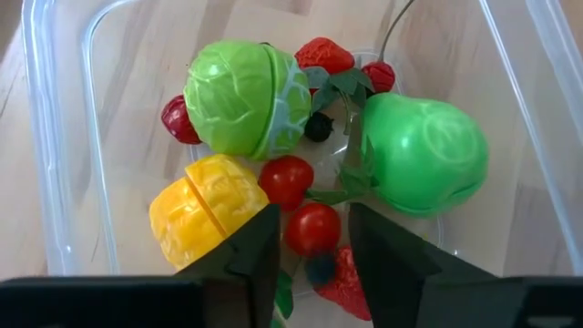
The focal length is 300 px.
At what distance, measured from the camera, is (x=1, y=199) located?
0.152 meters

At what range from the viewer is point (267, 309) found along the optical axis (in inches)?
3.07

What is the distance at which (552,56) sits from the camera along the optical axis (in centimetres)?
16.5

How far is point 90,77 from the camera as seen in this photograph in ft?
0.532

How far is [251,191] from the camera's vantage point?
11.6 cm

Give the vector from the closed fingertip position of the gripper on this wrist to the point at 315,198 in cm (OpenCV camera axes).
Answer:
(-0.1, -0.5, 2.1)

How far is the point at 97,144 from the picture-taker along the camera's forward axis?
0.156m

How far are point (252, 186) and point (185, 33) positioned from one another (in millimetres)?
107

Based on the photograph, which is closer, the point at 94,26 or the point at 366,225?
the point at 366,225

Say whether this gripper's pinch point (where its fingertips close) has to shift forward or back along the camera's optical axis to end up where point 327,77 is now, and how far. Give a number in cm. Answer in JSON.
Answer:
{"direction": "forward", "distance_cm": 2.0}

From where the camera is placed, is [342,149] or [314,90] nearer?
[314,90]

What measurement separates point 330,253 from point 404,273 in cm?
6.5

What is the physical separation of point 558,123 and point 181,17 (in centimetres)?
21.9

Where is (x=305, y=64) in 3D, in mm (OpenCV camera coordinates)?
(5, -45, 129)

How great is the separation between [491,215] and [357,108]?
9.2 cm

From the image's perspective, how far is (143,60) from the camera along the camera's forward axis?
16.4 centimetres

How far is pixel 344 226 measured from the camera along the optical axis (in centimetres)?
14.3

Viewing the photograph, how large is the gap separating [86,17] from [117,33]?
0.82 inches

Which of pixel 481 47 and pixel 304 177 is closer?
pixel 304 177

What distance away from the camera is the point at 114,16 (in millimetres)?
168

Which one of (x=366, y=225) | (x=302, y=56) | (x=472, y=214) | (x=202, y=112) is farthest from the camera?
(x=472, y=214)

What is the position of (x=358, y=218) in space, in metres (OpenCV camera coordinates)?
(0.021, 0.016, 0.095)

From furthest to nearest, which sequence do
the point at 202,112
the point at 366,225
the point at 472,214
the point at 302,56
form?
the point at 472,214, the point at 302,56, the point at 202,112, the point at 366,225

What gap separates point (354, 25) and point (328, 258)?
5.09 inches

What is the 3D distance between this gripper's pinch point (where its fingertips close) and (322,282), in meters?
0.034

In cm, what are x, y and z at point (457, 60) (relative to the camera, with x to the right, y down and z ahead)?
(9.2, -6.0, 16.5)

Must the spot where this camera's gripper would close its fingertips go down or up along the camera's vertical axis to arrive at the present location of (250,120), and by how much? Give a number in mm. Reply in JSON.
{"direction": "up", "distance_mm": 36}
